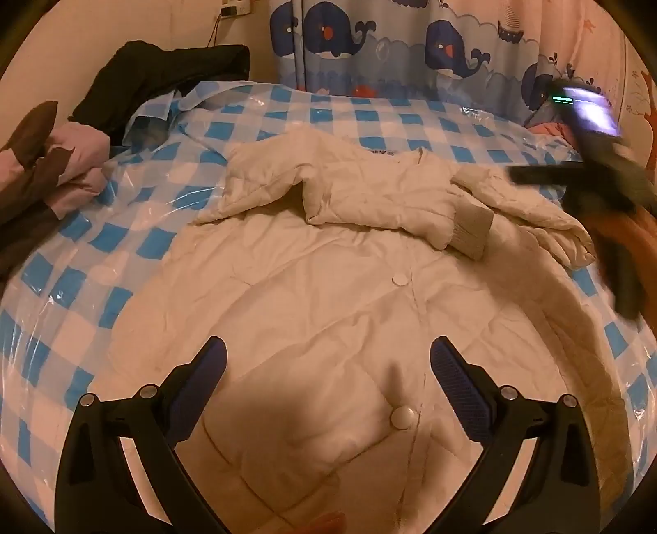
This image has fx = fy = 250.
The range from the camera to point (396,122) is 0.511m.
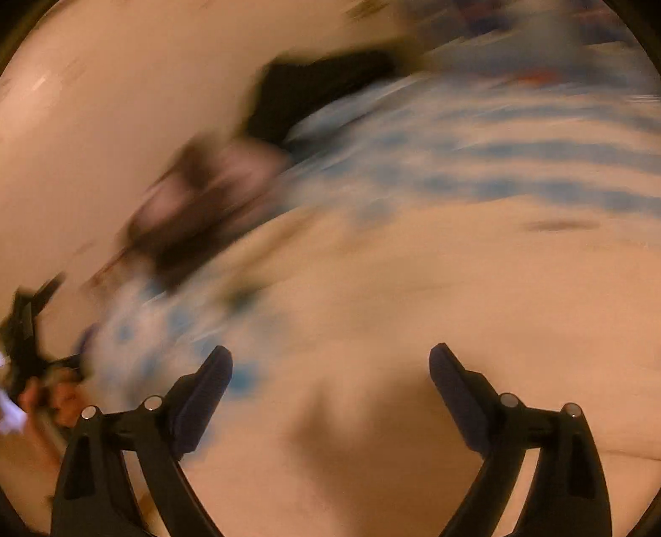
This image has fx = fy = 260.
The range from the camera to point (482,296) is 0.210m.
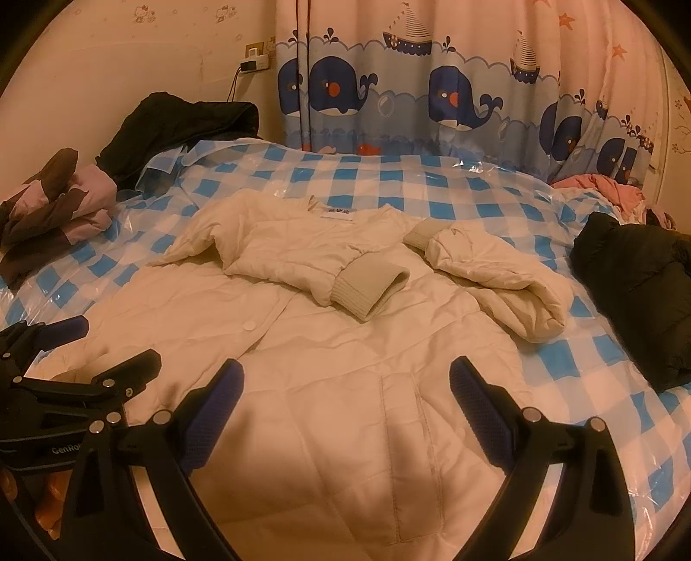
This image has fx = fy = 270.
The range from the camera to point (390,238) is 0.445m.
